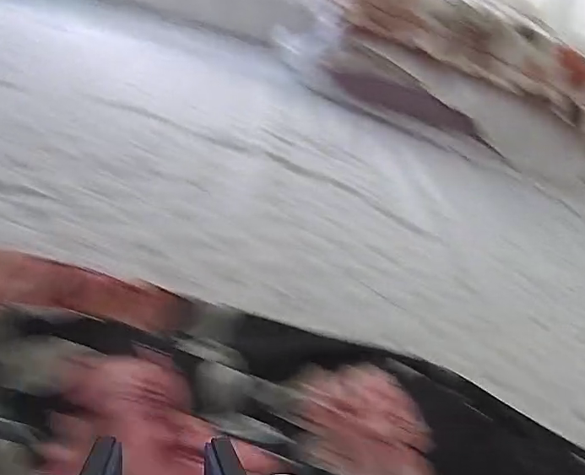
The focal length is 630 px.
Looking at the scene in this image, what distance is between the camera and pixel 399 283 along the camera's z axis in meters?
0.516

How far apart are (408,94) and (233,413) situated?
1.093 m

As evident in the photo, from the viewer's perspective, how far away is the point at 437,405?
12.66 inches

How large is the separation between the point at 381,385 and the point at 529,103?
1.131 m

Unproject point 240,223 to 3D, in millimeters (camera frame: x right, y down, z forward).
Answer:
(-41, -12, 503)

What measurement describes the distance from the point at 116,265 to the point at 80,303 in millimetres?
79

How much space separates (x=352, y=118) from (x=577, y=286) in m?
0.553

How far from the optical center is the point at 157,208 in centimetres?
47.7

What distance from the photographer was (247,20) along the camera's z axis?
165.9 cm

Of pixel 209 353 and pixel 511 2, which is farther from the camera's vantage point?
pixel 511 2

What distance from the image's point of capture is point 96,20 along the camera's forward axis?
1.259 m

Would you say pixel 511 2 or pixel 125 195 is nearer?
pixel 125 195

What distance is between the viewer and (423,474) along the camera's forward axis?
277mm

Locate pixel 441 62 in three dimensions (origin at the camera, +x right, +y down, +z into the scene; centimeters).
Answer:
(31.5, -35.8, 124.9)

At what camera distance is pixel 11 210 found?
39.2 centimetres

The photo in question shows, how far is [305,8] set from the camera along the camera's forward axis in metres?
1.639

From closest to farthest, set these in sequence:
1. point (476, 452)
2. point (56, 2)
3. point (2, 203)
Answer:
point (476, 452)
point (2, 203)
point (56, 2)

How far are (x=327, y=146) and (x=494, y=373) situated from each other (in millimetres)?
497

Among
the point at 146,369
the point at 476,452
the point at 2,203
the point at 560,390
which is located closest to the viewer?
the point at 146,369

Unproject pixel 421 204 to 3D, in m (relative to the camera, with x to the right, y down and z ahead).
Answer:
(0.161, -0.042, 0.777)

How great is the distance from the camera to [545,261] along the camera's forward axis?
791 millimetres

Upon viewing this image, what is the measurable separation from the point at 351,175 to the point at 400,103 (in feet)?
1.801

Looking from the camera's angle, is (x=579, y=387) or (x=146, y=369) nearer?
(x=146, y=369)
